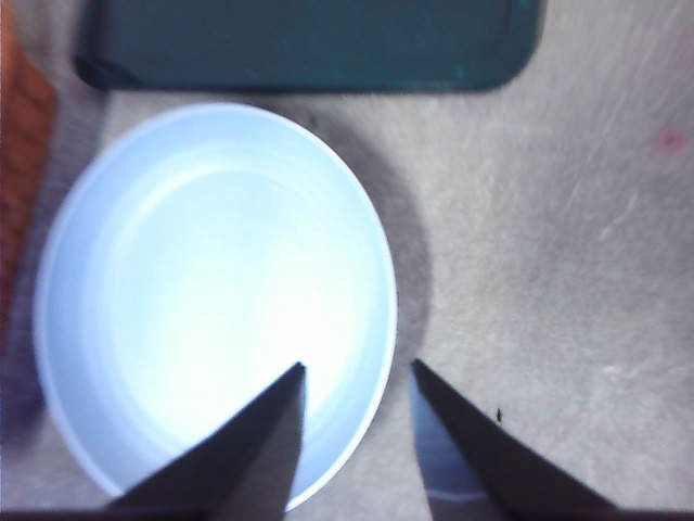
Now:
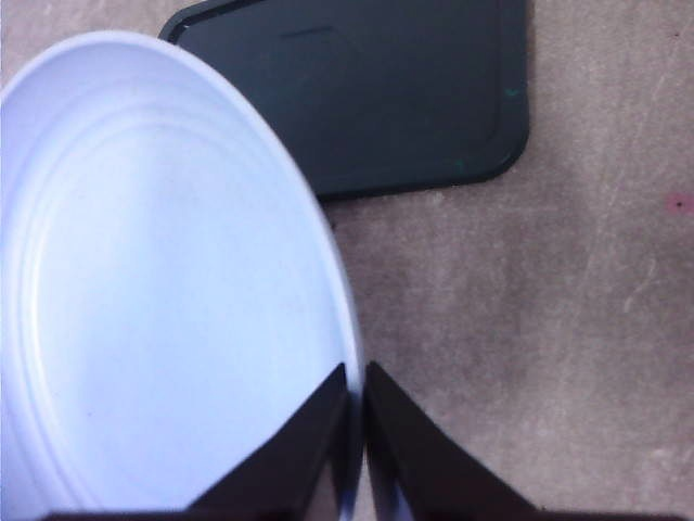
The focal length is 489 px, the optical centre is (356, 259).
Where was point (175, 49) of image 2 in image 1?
out of view
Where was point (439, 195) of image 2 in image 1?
[433, 102]
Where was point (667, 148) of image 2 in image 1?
[668, 82]
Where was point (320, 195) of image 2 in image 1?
[302, 86]
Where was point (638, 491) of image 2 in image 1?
[586, 400]
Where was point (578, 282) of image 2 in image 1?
[561, 208]
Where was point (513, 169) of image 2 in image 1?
[513, 84]
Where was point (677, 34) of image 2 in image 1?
out of view
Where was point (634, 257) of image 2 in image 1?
[618, 189]
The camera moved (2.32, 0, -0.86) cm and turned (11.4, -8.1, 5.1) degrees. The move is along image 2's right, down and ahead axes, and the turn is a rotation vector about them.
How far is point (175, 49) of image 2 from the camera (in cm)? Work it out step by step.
Match in image 1: out of view, so can't triangulate
Depth ≈ 13.6 cm
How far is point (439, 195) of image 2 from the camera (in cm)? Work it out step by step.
Match in image 1: (433, 102)
Lens distortion: small
With the camera's turn undone = (433, 102) rotated by (-11.4, 8.1, -5.1) degrees = (491, 192)
Parallax in x = 491 − 439 = 52 px
Pixels from centre = 491 − 356 = 135 px
Depth = (focal length × move right − pixels from centre × move ahead) ÷ parallax = (489 × 2.32 − 135 × (-0.86)) ÷ 52 = (1134.48 − (-116.1)) ÷ 52 = 1250.58 ÷ 52 = 24.0 cm
